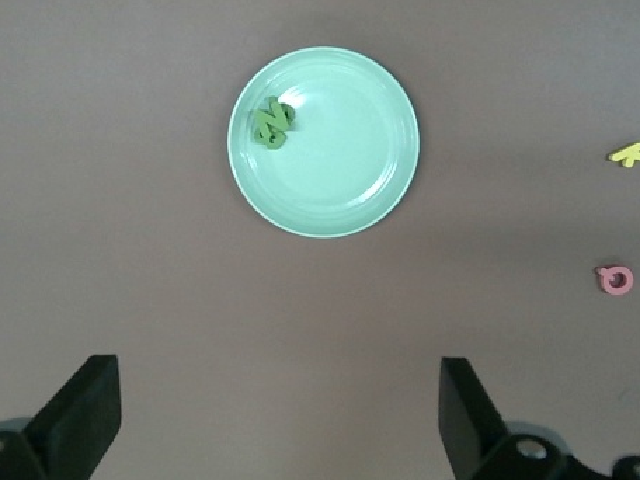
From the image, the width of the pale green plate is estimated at 20.0 cm.
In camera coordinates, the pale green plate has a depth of 59.2 cm.
